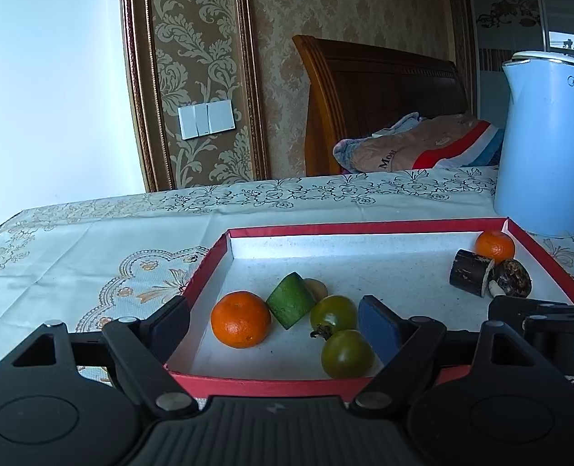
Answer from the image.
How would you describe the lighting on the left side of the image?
The left side is very bright, with the background there washed out to nearly white.

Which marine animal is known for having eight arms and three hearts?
The octopus

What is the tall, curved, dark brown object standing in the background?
A wooden headboard

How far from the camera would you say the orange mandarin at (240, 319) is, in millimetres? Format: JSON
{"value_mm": 232}

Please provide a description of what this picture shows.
A black gripper is positioned in front of a container holding several fruit-like and other small items on a patterned cloth, with a wooden headboard and patterned wall panels in the background.

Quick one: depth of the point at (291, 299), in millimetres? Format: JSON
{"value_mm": 239}

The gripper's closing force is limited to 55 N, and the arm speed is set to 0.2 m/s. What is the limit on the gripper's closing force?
55 N

